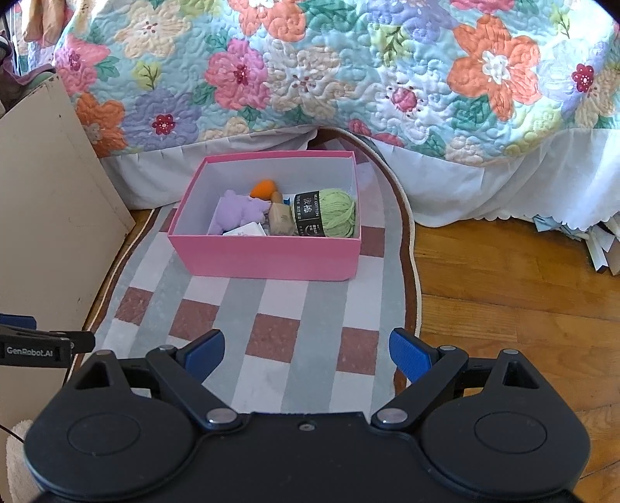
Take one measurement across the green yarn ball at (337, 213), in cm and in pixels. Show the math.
Real size ≈ 5.6 cm
Endpoints: (320, 213), (355, 213)
Apparent size = 355 − 320 = 35 px
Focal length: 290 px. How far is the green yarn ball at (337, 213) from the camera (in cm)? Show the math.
Distance from the camera = focal length × real size ÷ apparent size = 290 × 5.6 ÷ 35 = 46.4 cm
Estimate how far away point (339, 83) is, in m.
0.36
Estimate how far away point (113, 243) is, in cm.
49.1
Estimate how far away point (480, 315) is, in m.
0.41
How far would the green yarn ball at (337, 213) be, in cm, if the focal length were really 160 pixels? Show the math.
Distance from the camera = focal length × real size ÷ apparent size = 160 × 5.6 ÷ 35 = 25.6 cm
